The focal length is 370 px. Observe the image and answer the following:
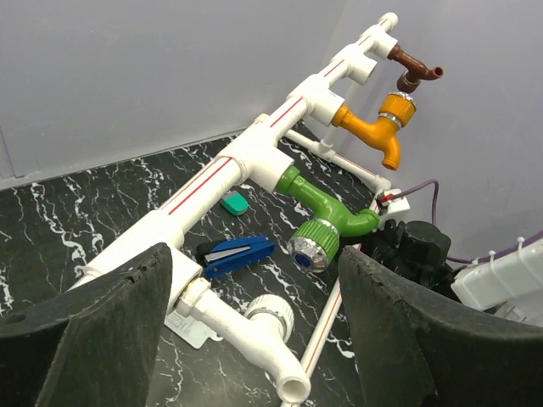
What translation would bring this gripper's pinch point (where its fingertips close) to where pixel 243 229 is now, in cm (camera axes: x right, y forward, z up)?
(-5.2, 62.8, -3.6)

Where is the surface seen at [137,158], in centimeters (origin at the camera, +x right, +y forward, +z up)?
(-30.7, 83.3, 10.4)

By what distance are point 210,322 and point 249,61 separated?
76.7 centimetres

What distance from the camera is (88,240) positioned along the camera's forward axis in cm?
65.8

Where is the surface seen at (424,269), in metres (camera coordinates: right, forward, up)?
(0.243, 0.587, -0.104)

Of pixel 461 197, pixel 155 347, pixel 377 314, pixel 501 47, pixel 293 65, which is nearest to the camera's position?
pixel 377 314

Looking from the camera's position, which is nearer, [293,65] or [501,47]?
[501,47]

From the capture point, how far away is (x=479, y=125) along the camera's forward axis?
768 mm

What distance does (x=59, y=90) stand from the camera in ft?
2.11

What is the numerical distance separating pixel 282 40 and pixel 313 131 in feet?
0.99

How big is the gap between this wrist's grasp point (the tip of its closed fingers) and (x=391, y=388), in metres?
0.07

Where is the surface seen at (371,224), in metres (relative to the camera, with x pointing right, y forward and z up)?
(0.091, 0.339, -0.019)

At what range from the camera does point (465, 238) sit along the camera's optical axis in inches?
33.92

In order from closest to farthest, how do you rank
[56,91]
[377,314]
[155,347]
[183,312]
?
[377,314]
[155,347]
[183,312]
[56,91]

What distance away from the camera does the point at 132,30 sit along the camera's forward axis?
65.4cm

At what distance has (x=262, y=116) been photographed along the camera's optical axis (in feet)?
3.40

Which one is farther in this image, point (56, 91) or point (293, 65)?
point (293, 65)

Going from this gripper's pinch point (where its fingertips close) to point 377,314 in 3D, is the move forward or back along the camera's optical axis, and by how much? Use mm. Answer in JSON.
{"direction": "back", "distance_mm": 48}

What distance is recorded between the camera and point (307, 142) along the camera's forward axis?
1014mm

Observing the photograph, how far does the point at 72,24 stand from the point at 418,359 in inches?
27.61

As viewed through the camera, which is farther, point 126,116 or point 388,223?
point 126,116

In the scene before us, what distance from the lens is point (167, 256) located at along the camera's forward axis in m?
0.14

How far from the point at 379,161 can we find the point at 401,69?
23.7 cm

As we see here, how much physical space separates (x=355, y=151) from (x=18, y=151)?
80.6cm

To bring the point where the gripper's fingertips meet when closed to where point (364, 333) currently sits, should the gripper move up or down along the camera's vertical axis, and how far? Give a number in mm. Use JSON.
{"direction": "down", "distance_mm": 21}

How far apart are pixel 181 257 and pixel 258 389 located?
0.42m

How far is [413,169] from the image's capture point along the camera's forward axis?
2.995ft
